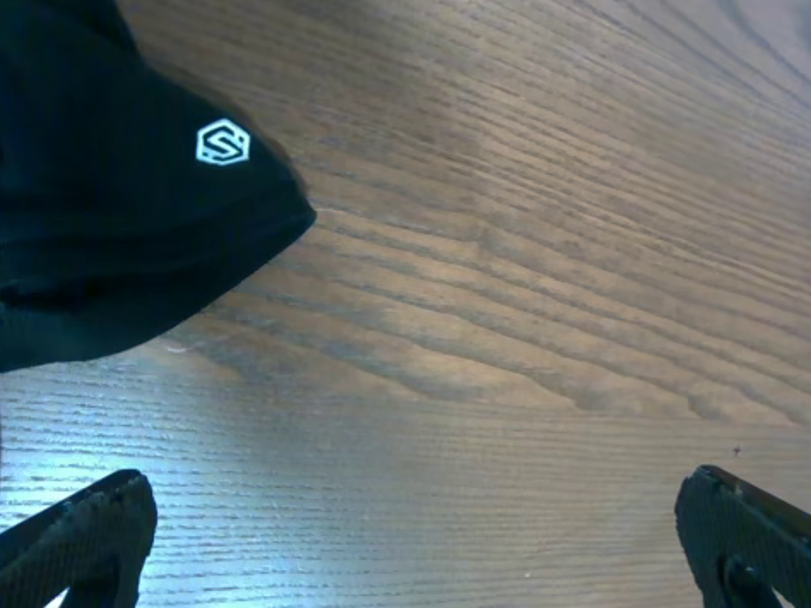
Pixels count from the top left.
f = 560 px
Operator: How wide is the small white logo, for grasping purposes (cm)?
Robot: 1.7
Operator: distance the small white logo at [221, 137] and the black garment at [112, 230]
I need it in cm.
Robot: 4.7
Operator: please estimate depth for the small white logo
I need it in cm.
Robot: 19.0
